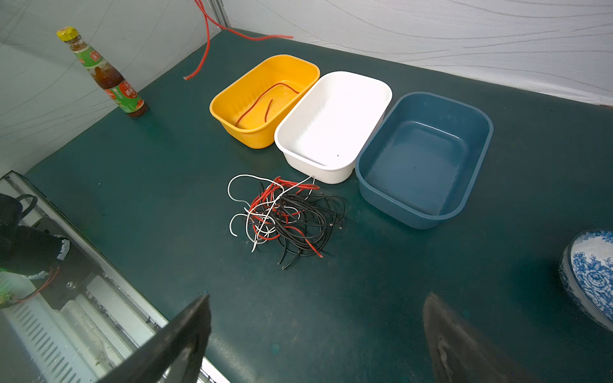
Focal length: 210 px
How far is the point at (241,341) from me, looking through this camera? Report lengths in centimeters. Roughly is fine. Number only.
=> 29
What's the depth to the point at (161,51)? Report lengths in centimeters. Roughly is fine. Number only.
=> 69
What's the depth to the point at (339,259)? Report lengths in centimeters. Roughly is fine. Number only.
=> 34
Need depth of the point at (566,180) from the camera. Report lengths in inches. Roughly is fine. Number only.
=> 14
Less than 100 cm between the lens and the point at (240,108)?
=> yep
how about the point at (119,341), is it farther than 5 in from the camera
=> yep
